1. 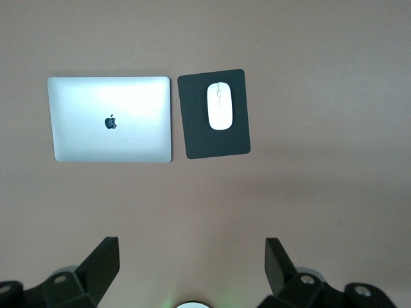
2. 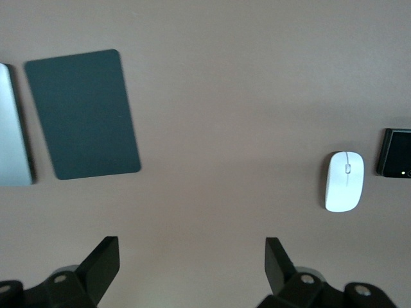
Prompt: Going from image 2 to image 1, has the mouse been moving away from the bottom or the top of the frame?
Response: the bottom

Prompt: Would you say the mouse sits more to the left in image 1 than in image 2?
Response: yes

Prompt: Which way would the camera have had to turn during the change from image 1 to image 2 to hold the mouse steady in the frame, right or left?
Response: right

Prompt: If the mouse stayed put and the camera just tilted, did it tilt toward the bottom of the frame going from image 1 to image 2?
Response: no

